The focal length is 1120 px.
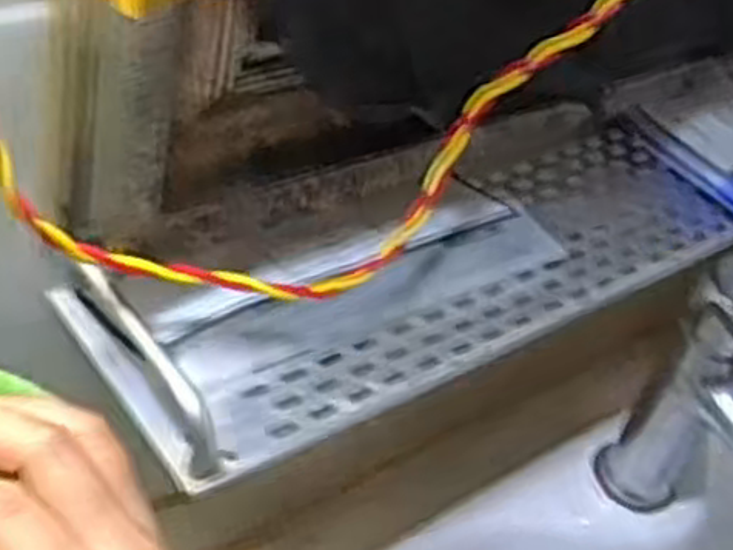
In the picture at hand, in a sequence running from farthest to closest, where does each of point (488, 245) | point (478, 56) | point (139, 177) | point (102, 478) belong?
point (488, 245), point (478, 56), point (139, 177), point (102, 478)

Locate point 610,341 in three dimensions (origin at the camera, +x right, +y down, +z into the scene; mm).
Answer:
(184, 50, 840)

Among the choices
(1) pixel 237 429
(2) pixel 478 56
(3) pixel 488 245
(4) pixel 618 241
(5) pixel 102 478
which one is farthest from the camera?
(4) pixel 618 241

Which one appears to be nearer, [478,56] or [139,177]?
[139,177]

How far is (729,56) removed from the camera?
2.232 feet

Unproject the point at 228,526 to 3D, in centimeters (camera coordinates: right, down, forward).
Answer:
(-8.4, 15.4, 69.7)

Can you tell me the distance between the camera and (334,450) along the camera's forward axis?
721 millimetres

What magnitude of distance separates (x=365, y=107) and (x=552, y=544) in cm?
27.9

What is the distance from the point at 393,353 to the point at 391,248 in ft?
0.164

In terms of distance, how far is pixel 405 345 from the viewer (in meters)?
0.514

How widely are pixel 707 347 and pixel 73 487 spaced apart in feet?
1.137

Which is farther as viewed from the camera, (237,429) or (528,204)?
(528,204)

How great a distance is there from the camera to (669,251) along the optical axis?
0.607 metres

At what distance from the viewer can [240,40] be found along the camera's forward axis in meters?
0.443

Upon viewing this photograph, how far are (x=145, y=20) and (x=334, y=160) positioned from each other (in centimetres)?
13.4

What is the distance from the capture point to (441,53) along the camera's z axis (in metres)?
0.497

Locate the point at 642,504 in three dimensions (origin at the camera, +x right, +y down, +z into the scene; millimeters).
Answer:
(156, 129, 630)

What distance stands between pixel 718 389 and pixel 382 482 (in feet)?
0.845

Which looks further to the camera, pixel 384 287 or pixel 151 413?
pixel 384 287

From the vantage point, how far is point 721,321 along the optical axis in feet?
1.757

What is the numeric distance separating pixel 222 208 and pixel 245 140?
31 millimetres

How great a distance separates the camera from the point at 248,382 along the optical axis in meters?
0.474

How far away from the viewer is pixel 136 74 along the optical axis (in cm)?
38.7
